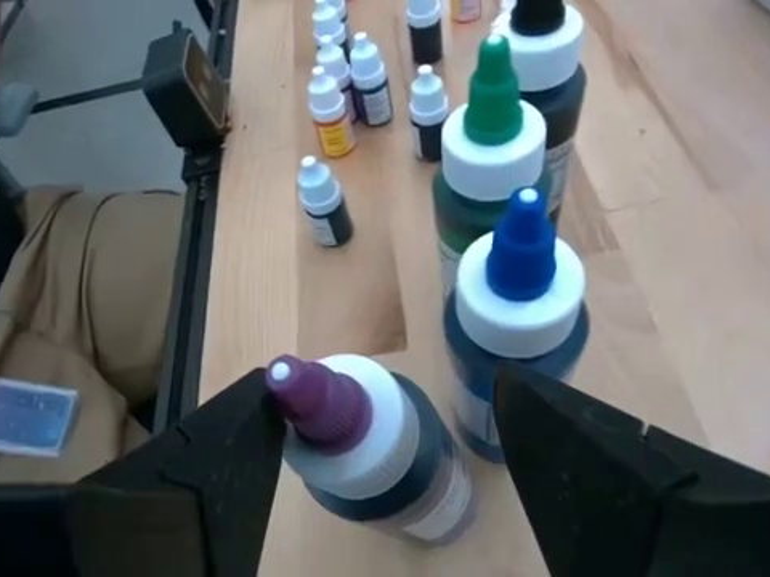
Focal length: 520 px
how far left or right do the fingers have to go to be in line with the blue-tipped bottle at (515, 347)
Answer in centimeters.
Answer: From here, 3.1 cm to the right.
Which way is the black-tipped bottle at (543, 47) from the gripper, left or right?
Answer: Right, as far as I can tell.
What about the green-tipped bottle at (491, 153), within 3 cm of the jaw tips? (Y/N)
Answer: N
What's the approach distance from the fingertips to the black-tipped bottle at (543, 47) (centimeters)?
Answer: It's 7.3 cm.
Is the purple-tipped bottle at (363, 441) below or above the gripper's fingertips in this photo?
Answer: The purple-tipped bottle at (363, 441) appears below the gripper's fingertips in the photo.
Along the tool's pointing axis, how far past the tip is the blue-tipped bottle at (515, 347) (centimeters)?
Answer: 1.5 cm ahead.
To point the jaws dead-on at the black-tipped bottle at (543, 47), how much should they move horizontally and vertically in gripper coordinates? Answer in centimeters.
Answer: Go 4.9 cm to the right and 6.9 cm up.
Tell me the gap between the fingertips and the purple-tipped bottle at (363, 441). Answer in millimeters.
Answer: I'd put it at 14 mm.
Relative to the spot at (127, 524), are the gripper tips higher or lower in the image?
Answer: The gripper tips are higher in the image.
